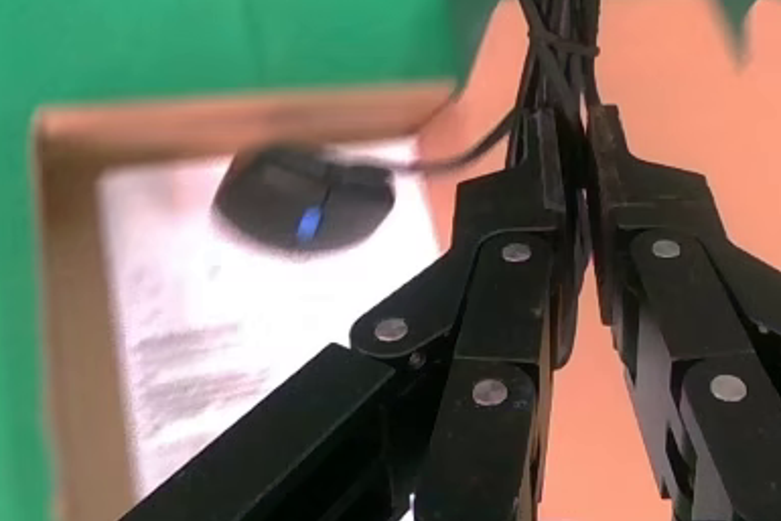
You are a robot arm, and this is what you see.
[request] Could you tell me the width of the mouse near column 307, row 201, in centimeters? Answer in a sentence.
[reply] In reality, the mouse near column 307, row 201 is 4.6 cm wide.
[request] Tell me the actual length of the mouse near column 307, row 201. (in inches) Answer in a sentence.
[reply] At its longest, the mouse near column 307, row 201 measures roughly 2.8 in.
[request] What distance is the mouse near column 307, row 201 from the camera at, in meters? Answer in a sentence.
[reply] Looking through the camera, the mouse near column 307, row 201 is about 0.391 m away.
